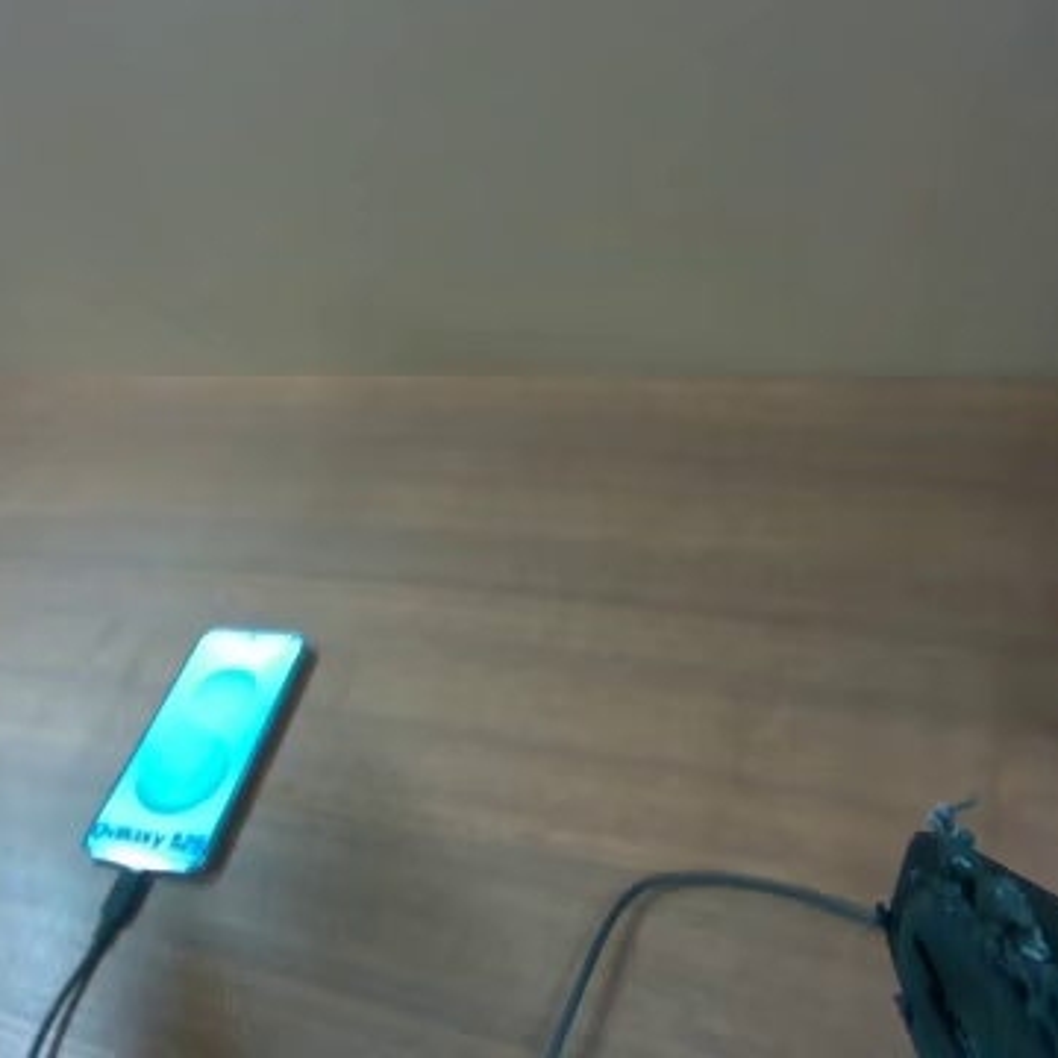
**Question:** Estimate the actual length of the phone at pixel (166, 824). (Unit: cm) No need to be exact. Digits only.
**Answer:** 14

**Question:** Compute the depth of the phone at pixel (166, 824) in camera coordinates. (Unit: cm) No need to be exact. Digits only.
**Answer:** 46

